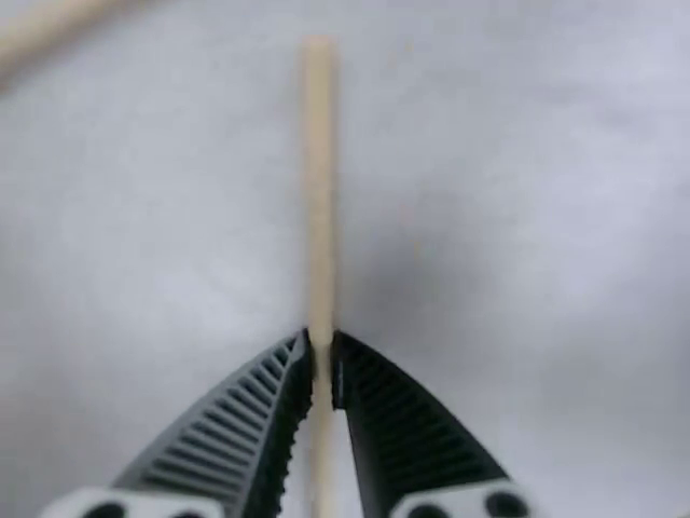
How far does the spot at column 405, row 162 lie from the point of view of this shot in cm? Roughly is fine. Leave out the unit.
10
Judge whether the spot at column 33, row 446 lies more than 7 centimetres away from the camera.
Yes
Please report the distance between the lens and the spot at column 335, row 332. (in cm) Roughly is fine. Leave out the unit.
12
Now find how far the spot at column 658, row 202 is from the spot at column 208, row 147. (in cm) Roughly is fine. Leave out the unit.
10
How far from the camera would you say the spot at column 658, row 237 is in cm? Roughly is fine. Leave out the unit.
11
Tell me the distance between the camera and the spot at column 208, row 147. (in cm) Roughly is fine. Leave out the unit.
10
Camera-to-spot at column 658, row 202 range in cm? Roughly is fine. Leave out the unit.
11
